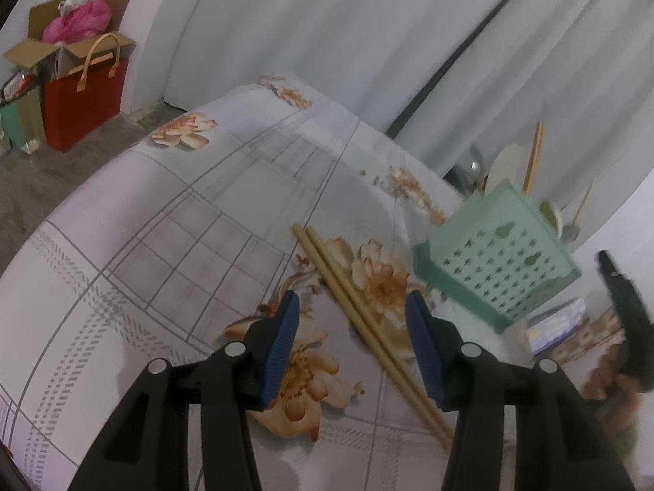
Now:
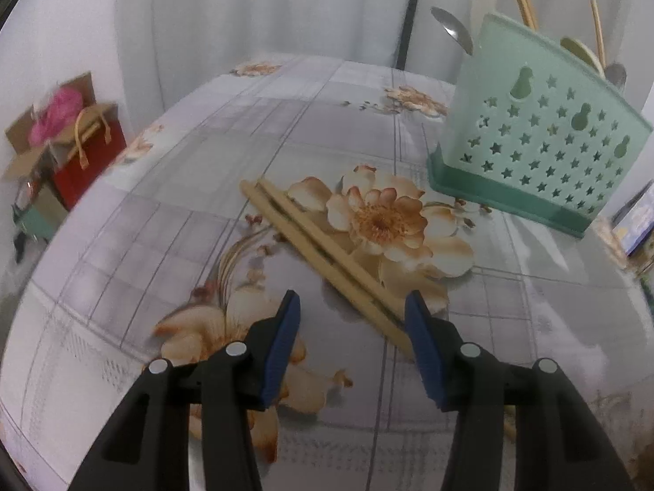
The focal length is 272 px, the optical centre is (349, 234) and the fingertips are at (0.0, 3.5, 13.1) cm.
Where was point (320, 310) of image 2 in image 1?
[347, 341]
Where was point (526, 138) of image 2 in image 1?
[490, 261]
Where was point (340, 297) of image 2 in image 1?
[359, 335]
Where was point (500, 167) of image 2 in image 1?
[465, 274]
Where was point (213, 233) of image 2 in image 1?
[272, 261]
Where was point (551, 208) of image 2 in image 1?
[487, 308]
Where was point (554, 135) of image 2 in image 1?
[510, 264]
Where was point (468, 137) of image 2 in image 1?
[454, 249]
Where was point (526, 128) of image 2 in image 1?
[494, 256]
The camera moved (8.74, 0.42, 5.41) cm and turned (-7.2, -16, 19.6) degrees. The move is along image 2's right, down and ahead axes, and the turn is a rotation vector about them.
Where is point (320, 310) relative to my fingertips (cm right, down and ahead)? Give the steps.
In image 1: (347, 341)
Lens distortion: small
Corrected for the turn = (347, 341) rotated by (7.2, 16, -19.6) degrees = (453, 290)
Shift in x = 453 - 320 = 133 px
Pixels from centre = 453 - 349 = 104 px
Depth = (focal length * move right - pixels from centre * move ahead) / shift = (272 * 8.74 - 104 * 5.41) / 133 = (2377.28 - 562.64) / 133 = 1814.64 / 133 = 13.6 cm
Right of the camera = (x - centre x) * depth / focal length = (320 - 349) * 13.6 / 272 = -1.4 cm
Down from the camera = (y - centre y) * depth / focal length = (310 - 234) * 13.6 / 272 = 3.8 cm
From the fingertips = (right, down, depth) - fingertips = (-1.4, 3.8, 13.6) - (0.0, 3.5, 13.1) = (-1.4, 0.3, 0.5) cm
Is that point where the fingertips would close? maybe
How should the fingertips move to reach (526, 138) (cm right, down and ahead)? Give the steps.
In image 1: (490, 261)
Lens distortion: too large to triangulate
Depth ~ 15.9 cm
Right of the camera ~ 13.0 cm
Down from the camera ~ -7.1 cm
From the fingertips = (right, down, depth) - fingertips = (13.0, -7.1, 15.9) - (0.0, 3.5, 13.1) = (13.0, -10.6, 2.8) cm
Is that point where the fingertips would close? no
